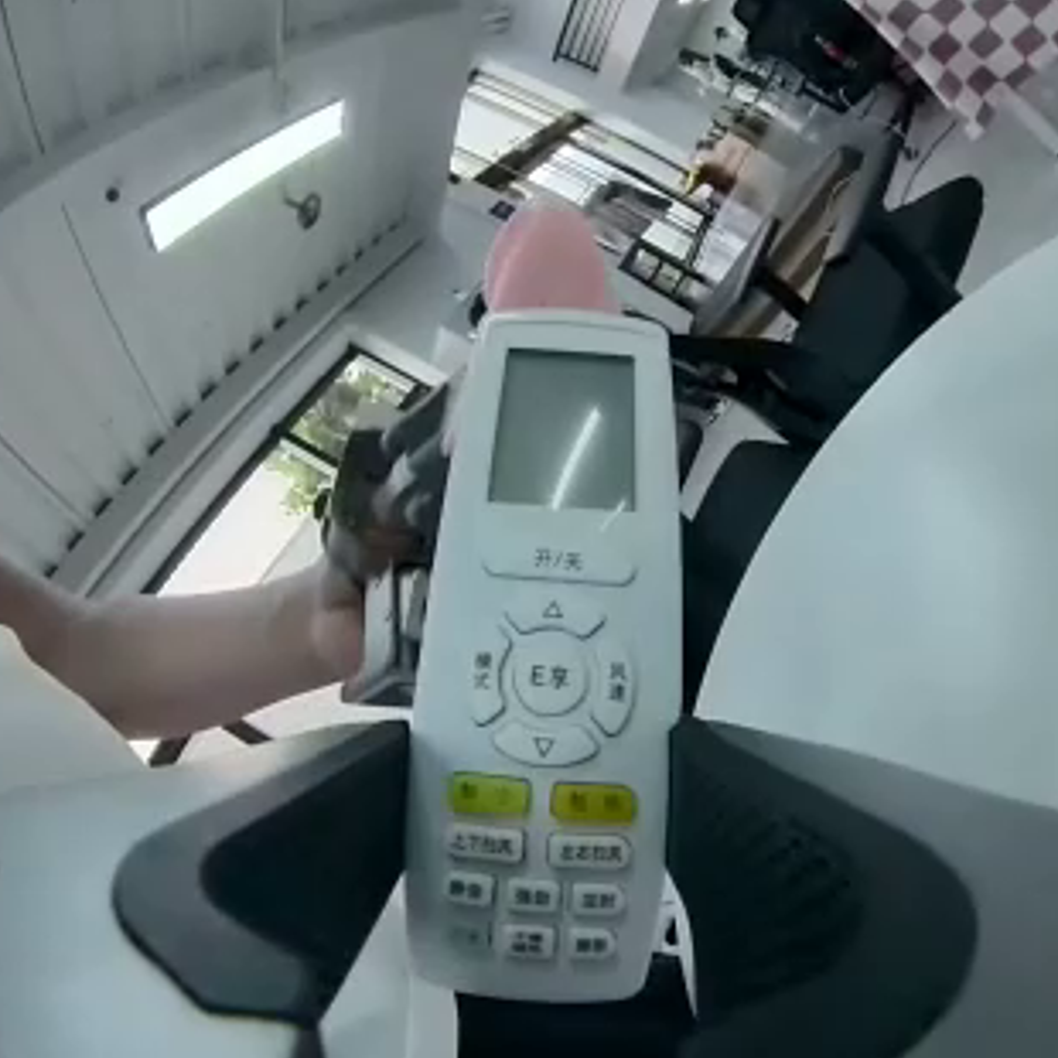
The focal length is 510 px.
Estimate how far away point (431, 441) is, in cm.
19.8
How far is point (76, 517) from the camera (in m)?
2.201
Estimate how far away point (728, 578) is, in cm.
69.4
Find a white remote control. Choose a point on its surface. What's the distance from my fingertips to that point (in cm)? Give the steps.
Where the fingertips would meet: at (511, 716), depth ≈ 10.7 cm
White remote control: at (544, 704), depth ≈ 8.9 cm
Ahead = object depth - fingertip depth = 8.9 - 10.7 = -1.8 cm
Right of the fingertips ≈ 0.7 cm
Down from the fingertips ≈ -1.1 cm
Distance = sqrt(ahead^2 + right^2 + down^2) = sqrt((-1.8)^2 + 0.7^2 + (-1.1)^2) = 2.2 cm
